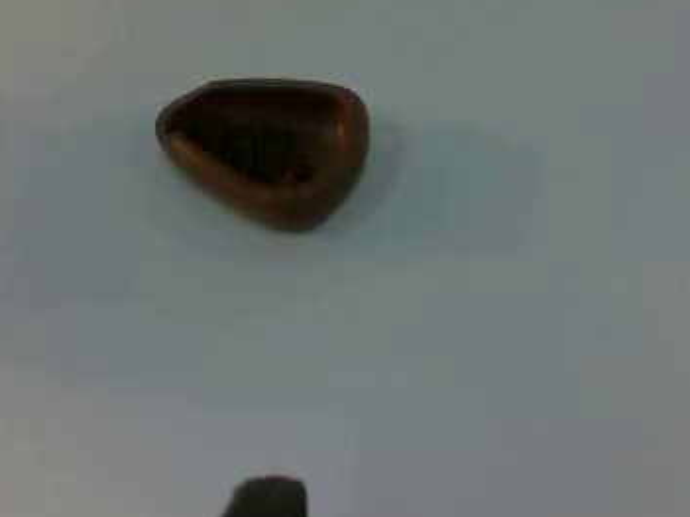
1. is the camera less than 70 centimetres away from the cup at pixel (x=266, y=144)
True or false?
True
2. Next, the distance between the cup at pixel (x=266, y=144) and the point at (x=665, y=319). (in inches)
About 7 inches.
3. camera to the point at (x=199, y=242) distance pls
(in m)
It's about 0.51 metres away.
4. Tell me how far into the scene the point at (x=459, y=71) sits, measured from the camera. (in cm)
That's 57 centimetres.
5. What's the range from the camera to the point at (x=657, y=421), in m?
I'd say 0.44 metres.
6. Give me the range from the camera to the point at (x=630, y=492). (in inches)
I'd estimate 17 inches.
